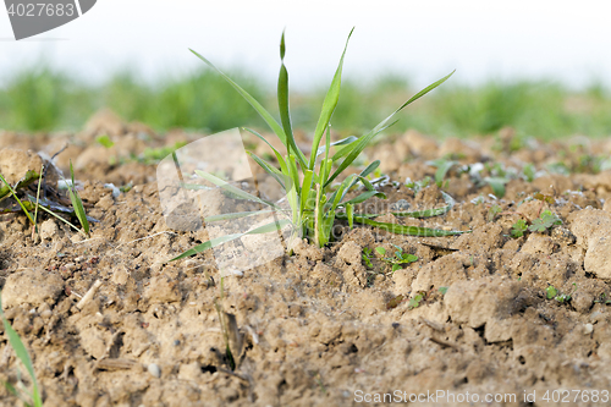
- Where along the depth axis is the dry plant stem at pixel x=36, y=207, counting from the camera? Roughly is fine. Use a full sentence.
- Along the camera's viewing axis, the dry plant stem at pixel x=36, y=207 is 0.46 metres out.
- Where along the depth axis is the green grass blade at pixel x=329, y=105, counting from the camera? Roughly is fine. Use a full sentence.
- Along the camera's viewing axis, the green grass blade at pixel x=329, y=105 is 0.42 metres out.
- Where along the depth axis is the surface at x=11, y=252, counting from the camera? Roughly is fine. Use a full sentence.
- Along the camera's viewing axis, the surface at x=11, y=252 is 0.45 metres out.
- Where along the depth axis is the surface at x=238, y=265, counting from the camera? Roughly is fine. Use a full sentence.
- Along the camera's viewing axis, the surface at x=238, y=265 is 0.43 metres out.
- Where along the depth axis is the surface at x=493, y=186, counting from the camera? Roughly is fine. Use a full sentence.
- Along the camera's viewing axis, the surface at x=493, y=186 is 0.58 metres out.
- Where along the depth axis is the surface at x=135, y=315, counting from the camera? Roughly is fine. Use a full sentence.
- Along the camera's viewing axis, the surface at x=135, y=315 is 0.40 metres out.
